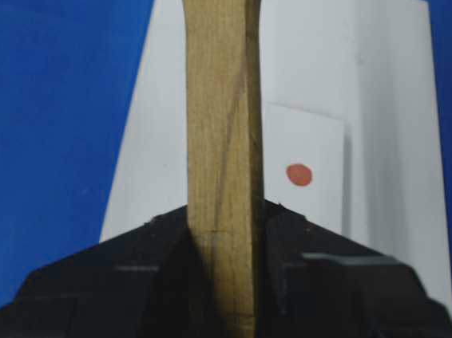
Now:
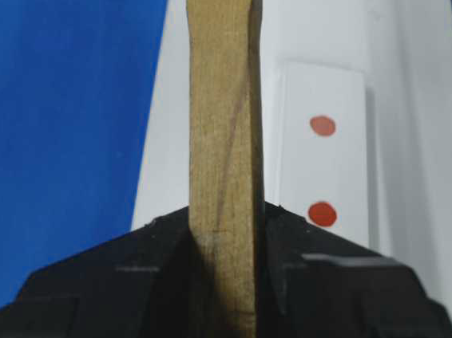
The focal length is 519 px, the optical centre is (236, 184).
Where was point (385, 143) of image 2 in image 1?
[361, 194]
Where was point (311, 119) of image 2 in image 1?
[288, 168]
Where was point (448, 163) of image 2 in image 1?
[422, 218]
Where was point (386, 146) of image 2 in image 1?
[361, 197]
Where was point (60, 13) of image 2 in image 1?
[33, 34]
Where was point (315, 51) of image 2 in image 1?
[296, 94]
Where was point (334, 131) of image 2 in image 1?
[310, 180]
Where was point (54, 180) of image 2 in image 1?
[12, 214]
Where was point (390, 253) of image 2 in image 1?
hidden
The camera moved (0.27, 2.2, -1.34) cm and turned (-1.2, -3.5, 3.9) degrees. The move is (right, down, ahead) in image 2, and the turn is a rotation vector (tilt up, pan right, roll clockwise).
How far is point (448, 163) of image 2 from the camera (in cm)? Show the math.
In image 1: (422, 218)
Lens distortion: small
Corrected for the turn = (422, 218) rotated by (1.2, 3.5, -3.9) degrees = (460, 194)
Disparity in y = 194 - 163 = 31 px
Pixels from centre = 194 - 184 = 10 px
Depth = (focal length * move down - pixels from centre * move ahead) / disparity = (519 * 2.2 - 10 * (-1.34)) / 31 = (1141.8 - (-13.4)) / 31 = 1155.2 / 31 = 37.3 cm
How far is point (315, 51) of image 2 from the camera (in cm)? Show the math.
In image 1: (296, 94)
Lens distortion: small
Corrected for the turn = (296, 94) rotated by (1.2, 3.5, -3.9) degrees = (322, 77)
Disparity in y = 77 - 51 = 26 px
Pixels from centre = 77 - 184 = -107 px
Depth = (focal length * move down - pixels from centre * move ahead) / disparity = (519 * 2.2 - (-107) * (-1.34)) / 26 = (1141.8 - 143.38) / 26 = 998.42 / 26 = 38.4 cm
